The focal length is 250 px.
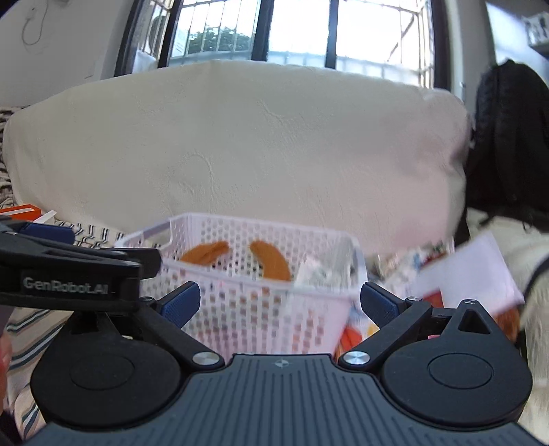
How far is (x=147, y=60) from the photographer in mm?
1256

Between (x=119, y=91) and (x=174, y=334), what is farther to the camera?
(x=119, y=91)

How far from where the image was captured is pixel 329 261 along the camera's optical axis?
38.3 cm

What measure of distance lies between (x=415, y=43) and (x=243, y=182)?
1.392 meters

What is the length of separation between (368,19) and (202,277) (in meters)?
1.549

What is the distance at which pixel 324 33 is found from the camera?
1.024 metres

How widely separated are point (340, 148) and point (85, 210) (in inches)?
30.31

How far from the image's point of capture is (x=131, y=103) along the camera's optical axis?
2.022ft

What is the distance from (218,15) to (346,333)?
1.799 meters

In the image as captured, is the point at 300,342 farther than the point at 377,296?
Yes

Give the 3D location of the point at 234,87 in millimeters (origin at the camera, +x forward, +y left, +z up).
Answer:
(560, 98, 339)

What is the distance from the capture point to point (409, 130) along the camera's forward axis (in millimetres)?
466

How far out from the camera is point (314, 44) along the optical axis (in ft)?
3.524

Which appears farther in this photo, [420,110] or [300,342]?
[420,110]

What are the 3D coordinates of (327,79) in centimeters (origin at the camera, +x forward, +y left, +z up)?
(50.8, -12.2, 33.6)

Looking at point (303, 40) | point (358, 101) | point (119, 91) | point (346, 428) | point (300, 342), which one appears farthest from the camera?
point (303, 40)

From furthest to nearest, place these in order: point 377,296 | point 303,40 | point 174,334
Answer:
1. point 303,40
2. point 377,296
3. point 174,334

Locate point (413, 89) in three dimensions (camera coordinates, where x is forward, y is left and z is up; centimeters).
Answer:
(46.4, -32.3, 31.5)

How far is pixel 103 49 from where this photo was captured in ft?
2.884

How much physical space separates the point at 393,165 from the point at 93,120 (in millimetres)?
885

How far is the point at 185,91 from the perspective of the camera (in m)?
0.590

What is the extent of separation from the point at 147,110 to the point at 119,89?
0.181 meters

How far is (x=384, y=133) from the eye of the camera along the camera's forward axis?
48.1 cm
